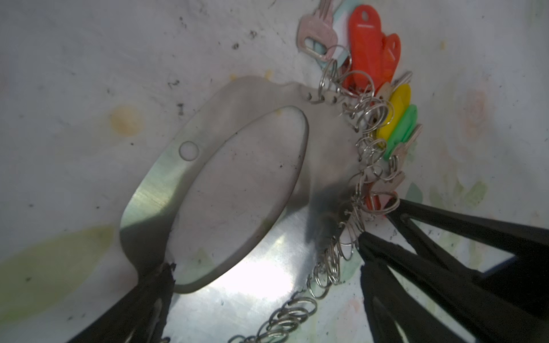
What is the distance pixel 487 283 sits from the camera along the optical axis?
108 millimetres

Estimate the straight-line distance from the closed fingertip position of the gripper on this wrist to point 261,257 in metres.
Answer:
0.027

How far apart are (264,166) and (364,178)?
0.080 metres

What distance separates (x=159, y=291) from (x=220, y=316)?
0.049m

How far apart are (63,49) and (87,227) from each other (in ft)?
0.224

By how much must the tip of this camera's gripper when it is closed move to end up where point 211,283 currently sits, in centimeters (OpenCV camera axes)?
(-3.1, 1.3, 1.6)

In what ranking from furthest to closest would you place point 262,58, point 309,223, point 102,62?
point 309,223, point 262,58, point 102,62

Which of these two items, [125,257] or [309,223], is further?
[309,223]

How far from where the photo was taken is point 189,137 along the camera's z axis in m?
0.096

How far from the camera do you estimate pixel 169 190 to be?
9.5 centimetres

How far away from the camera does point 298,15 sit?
0.365 feet

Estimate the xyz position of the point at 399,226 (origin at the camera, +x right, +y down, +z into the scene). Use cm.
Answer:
(9.2, 4.0, 13.4)

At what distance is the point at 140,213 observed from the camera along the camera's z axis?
92 mm

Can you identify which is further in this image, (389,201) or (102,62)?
(389,201)

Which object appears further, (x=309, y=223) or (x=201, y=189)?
(x=309, y=223)

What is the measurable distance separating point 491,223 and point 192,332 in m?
0.170

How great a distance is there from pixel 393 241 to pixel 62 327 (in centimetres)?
22.0

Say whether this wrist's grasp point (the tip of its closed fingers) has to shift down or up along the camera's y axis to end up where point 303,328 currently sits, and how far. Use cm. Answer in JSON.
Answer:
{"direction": "down", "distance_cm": 6.2}

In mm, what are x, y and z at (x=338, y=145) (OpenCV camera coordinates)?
(49, -12, 133)

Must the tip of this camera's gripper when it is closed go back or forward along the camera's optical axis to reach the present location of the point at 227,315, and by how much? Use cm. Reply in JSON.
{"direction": "forward", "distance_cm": 2.2}

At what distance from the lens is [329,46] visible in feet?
0.398

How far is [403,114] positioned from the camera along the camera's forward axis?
0.146m

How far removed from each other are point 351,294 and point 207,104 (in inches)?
6.80

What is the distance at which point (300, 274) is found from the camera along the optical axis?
0.440 feet

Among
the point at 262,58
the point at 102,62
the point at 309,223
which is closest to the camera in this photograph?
the point at 102,62

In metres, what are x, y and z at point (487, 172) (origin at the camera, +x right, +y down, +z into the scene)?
(0.260, 0.009, 0.227)

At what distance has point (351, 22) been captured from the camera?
119 mm
